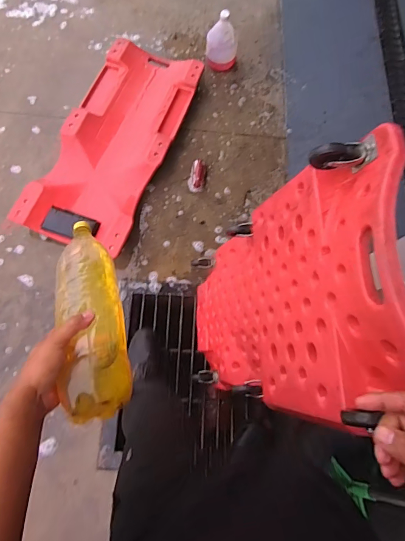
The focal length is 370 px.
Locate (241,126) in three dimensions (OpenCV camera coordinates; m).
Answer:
(0.184, -0.680, 1.661)

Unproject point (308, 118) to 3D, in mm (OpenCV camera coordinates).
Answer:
(511, -733, 1691)

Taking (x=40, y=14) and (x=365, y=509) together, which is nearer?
(x=365, y=509)

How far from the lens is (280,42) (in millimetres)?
1808

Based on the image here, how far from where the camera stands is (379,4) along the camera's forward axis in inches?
72.09

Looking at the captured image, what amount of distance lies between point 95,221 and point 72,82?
2.545 ft

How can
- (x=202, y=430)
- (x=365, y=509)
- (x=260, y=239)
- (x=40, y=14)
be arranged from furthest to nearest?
(x=40, y=14) > (x=202, y=430) > (x=365, y=509) > (x=260, y=239)

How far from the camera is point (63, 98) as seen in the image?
1659mm

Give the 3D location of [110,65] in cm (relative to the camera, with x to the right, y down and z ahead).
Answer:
(-43.5, -96.9, 160.7)

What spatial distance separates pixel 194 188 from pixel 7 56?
1.22 meters

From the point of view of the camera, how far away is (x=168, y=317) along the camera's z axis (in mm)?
1471

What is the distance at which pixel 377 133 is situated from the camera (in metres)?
0.57

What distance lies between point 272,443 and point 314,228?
93.9cm

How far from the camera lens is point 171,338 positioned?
1.46m

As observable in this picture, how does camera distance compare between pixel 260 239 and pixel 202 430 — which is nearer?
pixel 260 239

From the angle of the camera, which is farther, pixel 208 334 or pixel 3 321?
pixel 3 321

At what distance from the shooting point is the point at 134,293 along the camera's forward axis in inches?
58.84

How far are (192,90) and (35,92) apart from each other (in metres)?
0.78

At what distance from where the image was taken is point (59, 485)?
1.33 metres

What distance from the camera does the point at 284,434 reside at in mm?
1390

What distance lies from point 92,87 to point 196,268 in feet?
3.21

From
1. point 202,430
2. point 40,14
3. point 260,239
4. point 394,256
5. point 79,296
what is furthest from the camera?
point 40,14

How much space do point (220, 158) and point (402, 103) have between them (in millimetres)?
973
